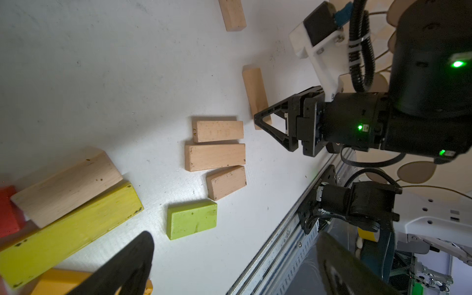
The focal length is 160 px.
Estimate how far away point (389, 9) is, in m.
0.423
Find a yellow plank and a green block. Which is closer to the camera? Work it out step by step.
Yellow plank: pixel (43, 247), depth ≈ 12.3 cm
Green block: pixel (190, 218), depth ≈ 19.2 cm
Comparison: 12.3 < 19.2
Closer to the camera: yellow plank
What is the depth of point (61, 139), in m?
0.134
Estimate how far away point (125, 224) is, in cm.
16.5
